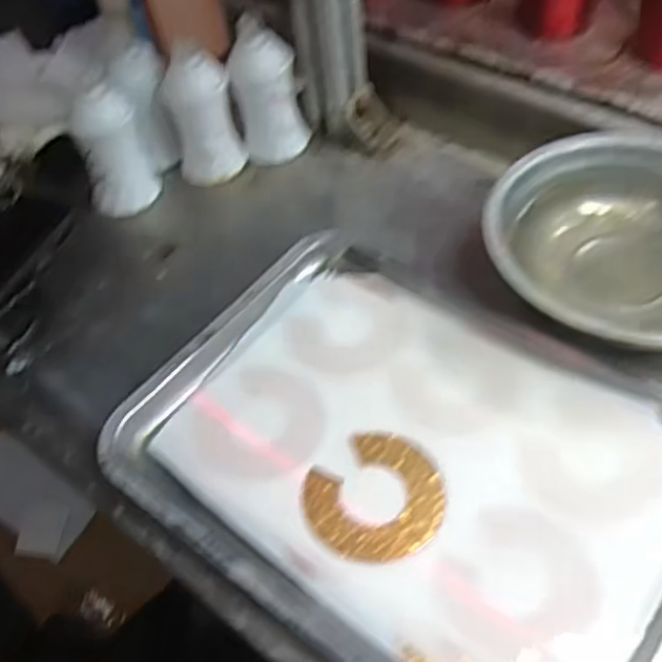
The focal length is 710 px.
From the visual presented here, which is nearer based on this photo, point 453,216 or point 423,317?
point 423,317

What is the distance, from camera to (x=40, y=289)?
1.858ft

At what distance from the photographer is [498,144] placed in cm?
67.8

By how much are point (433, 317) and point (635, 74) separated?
13.16 inches

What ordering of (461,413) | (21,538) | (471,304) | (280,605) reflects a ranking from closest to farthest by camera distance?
(280,605) → (461,413) → (471,304) → (21,538)

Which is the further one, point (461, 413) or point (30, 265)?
point (30, 265)

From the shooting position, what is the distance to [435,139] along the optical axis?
2.270 ft

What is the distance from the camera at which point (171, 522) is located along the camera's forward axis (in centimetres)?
40.9

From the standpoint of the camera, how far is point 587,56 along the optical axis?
2.194 feet

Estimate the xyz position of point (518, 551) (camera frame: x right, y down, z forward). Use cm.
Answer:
(10.7, 12.5, 40.1)

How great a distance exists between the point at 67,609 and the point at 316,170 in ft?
2.489

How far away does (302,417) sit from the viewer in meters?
0.469

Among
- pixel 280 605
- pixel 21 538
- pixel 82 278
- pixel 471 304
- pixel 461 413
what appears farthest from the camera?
pixel 21 538

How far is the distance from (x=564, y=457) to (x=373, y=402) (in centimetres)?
12.4

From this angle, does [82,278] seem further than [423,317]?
Yes

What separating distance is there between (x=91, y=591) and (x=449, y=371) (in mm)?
783

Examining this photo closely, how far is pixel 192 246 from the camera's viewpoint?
60.9 centimetres

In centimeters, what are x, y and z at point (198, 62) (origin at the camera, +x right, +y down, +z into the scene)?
(-11.1, -22.5, 59.7)

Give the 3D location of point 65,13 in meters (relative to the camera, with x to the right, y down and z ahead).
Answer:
(-0.301, -0.360, 0.808)

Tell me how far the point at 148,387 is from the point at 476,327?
0.227m

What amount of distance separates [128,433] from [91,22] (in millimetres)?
559

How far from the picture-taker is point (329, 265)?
54.5 centimetres

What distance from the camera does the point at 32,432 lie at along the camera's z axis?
19.00 inches
